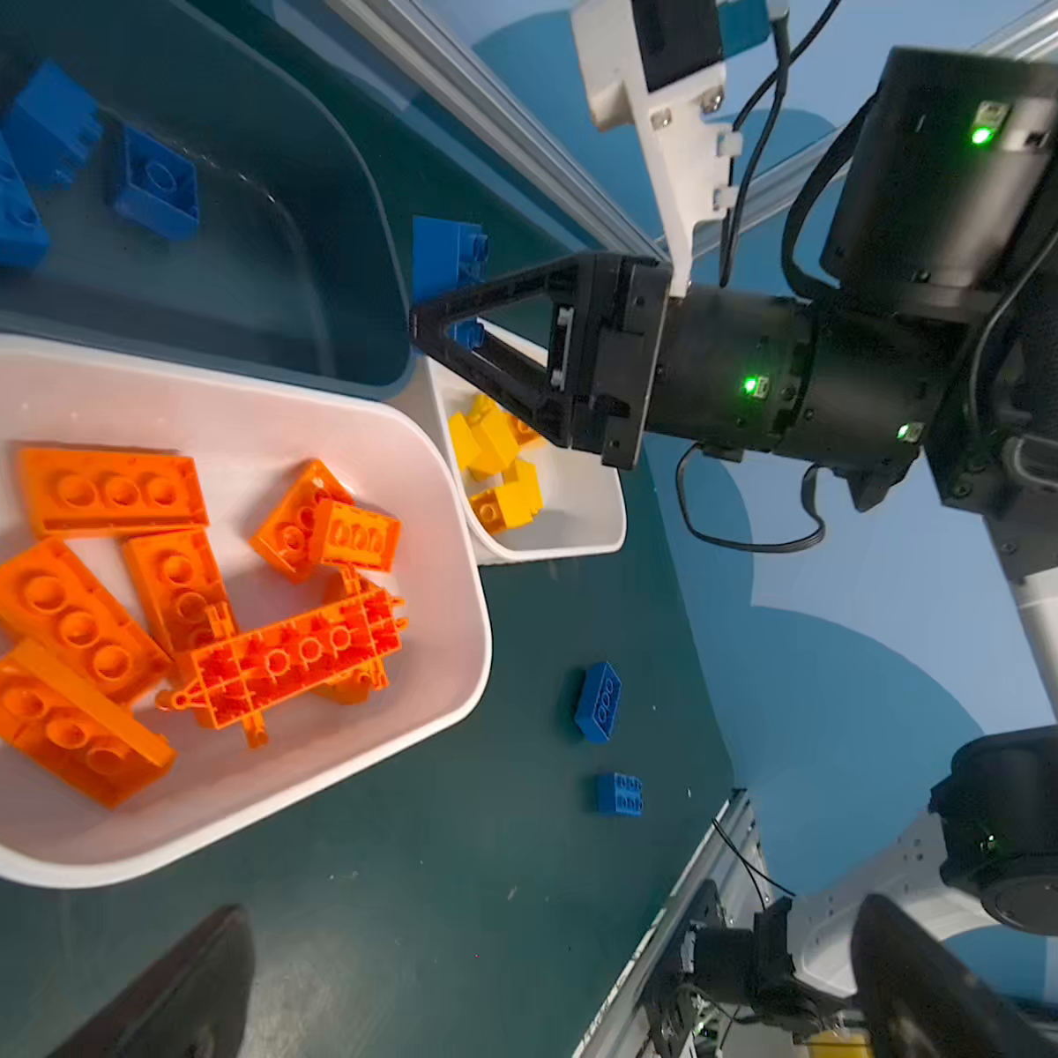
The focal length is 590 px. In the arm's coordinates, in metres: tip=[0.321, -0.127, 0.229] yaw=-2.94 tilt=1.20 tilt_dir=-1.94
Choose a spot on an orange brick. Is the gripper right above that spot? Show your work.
Orange brick: pixel (91, 494)
Going straight down, the gripper lands at: (33, 907)
Error right in the picture: about -0.027 m, after correcting for the viewing angle (in raw pixels, the point is right of the landing spot)
Error up in the picture: about 0.140 m
Picture right, in the arm's axes = (cos(yaw), sin(yaw)) = (cos(-2.94), sin(-2.94)) = (-0.980, -0.200)
Picture up, in the arm's axes = (-sin(yaw), cos(yaw)) = (0.200, -0.980)
Move = error right * picture right + error up * picture up = -0.027 * (-0.980, -0.200) + 0.140 * (0.200, -0.980) = (0.054, -0.132) m
New position = tip + move = (0.321, -0.127) + (0.054, -0.132) = (0.375, -0.259) m
Length of the move = sqrt(0.054^2 + (-0.132)^2) = 0.143 m
Lined up (within 0.02 m)? 0.143 >= 0.02, so no
